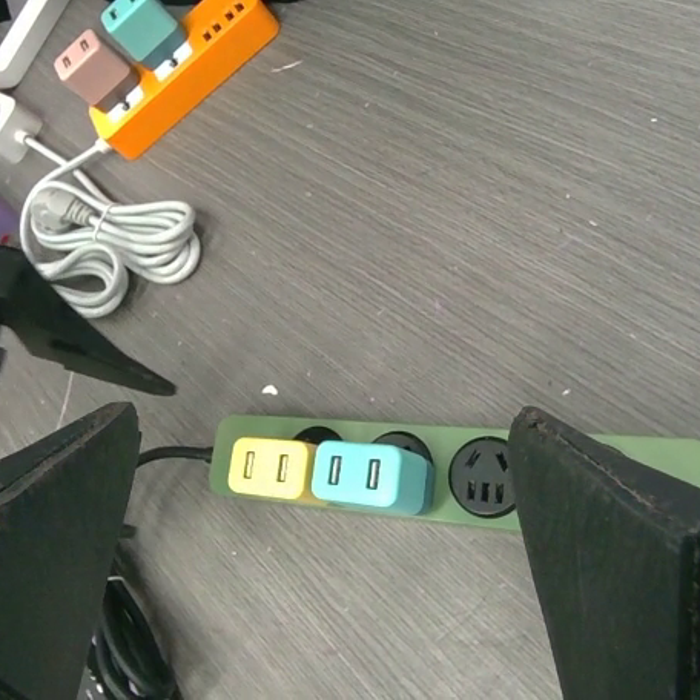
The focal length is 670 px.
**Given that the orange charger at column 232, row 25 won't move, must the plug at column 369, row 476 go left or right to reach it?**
left

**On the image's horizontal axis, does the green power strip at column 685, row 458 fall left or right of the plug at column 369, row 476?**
right

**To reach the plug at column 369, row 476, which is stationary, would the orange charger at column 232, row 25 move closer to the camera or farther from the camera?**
closer

